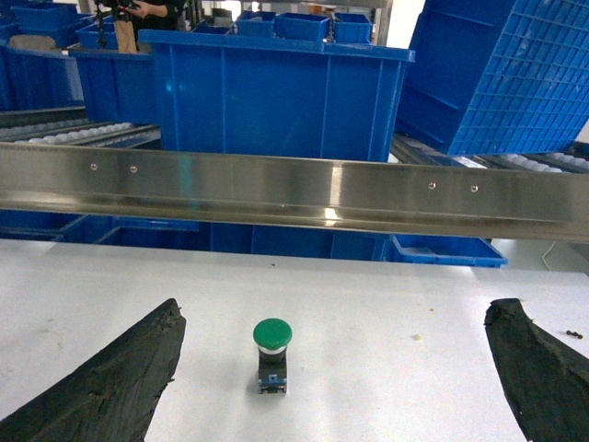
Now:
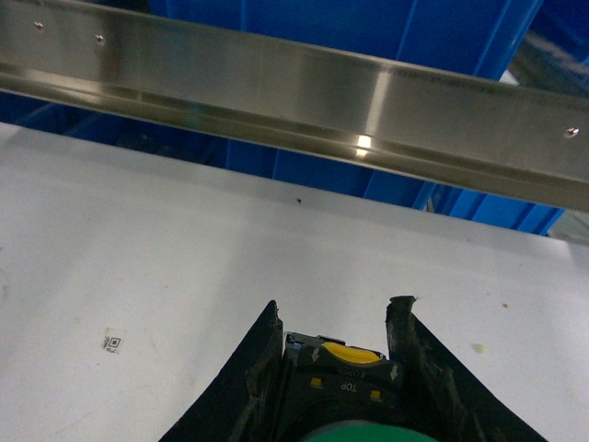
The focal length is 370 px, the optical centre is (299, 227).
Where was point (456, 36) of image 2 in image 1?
[351, 142]
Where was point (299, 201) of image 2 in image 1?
[273, 265]
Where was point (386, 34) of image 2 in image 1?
[311, 145]
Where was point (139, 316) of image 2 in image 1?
hidden
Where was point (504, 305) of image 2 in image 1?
[431, 309]
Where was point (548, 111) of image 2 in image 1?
[414, 175]
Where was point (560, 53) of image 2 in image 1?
[427, 148]
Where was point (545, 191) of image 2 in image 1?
[433, 225]
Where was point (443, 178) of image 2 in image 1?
[366, 227]
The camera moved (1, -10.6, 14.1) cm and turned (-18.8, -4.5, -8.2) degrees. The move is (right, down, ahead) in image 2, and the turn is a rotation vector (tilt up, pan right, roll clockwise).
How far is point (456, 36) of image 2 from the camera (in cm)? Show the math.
In image 1: (351, 142)
Lens distortion: small
Corrected for the turn = (351, 142) rotated by (18.8, 4.5, 8.2) degrees = (414, 8)
Shift in x = 414 - 456 = -42 px
Pixels from centre = 414 - 299 = 115 px
Depth = (focal length · move right - pixels from centre · move ahead) / shift = (370 · 1 - 115 · 14.1) / (-42) = (370 - 1621.5) / (-42) = -1251.5 / (-42) = 29.8 cm
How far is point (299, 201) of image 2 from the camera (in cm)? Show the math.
In image 1: (273, 265)
Lens distortion: small
Corrected for the turn = (273, 265) rotated by (18.8, 4.5, 8.2) degrees = (306, 140)
Shift in y = 140 - 201 = -61 px
Pixels from centre = 140 - 227 = -87 px
Depth = (focal length · move down - pixels from centre · move ahead) / shift = (370 · (-10.6) - (-87) · 14.1) / (-61) = (-3922 - (-1226.7)) / (-61) = -2695.3 / (-61) = 44.2 cm
